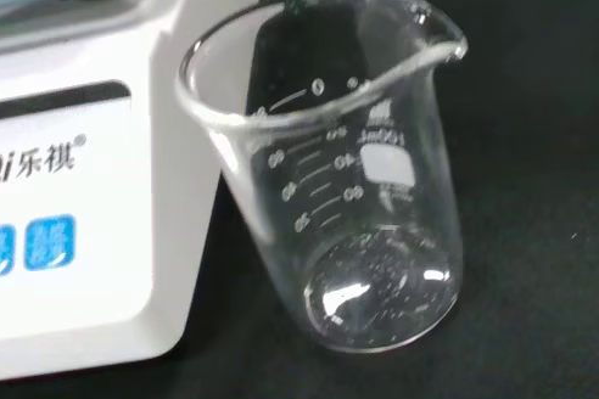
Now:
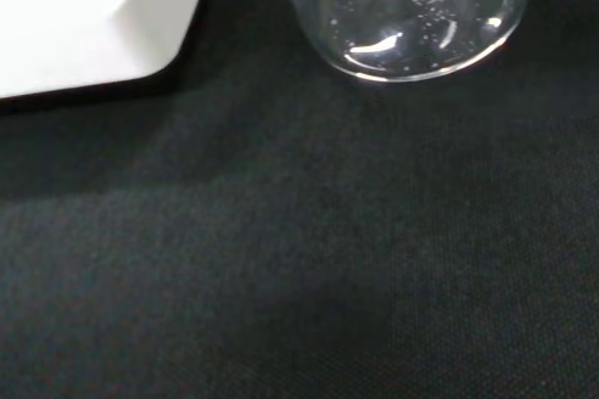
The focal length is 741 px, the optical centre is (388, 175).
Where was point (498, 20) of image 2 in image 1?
[441, 293]
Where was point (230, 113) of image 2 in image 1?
[227, 381]
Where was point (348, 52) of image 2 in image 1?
[322, 325]
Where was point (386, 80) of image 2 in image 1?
[355, 352]
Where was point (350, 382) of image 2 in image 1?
out of view
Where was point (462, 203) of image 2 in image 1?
out of view
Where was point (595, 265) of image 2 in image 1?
out of view
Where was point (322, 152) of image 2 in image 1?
out of view
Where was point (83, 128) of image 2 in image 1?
[101, 396]
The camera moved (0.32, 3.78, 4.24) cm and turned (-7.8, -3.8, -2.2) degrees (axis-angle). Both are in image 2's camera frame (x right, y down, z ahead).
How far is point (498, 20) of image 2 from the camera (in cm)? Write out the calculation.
Match in image 1: (441, 293)
Lens distortion: small
With the camera's turn undone = (441, 293) rotated by (7.8, 3.8, 2.2) degrees = (487, 194)
Parallax in y = 194 - 20 = 174 px
Pixels from centre = 194 - 175 = 19 px
Depth = (focal length · move down - pixels from centre · move ahead) / parallax = (741 · 3.78 - 19 · 4.24) / 174 = (2800.98 - 80.56) / 174 = 2720.42 / 174 = 15.6 cm
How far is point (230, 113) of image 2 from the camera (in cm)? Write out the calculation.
Match in image 1: (227, 381)
Lens distortion: small
With the camera's turn undone = (227, 381) rotated by (7.8, 3.8, 2.2) degrees = (276, 269)
Parallax in y = 269 - 113 = 156 px
Pixels from centre = 269 - 175 = 94 px
Depth = (focal length · move down - pixels from centre · move ahead) / parallax = (741 · 3.78 - 94 · 4.24) / 156 = (2800.98 - 398.56) / 156 = 2402.42 / 156 = 15.4 cm
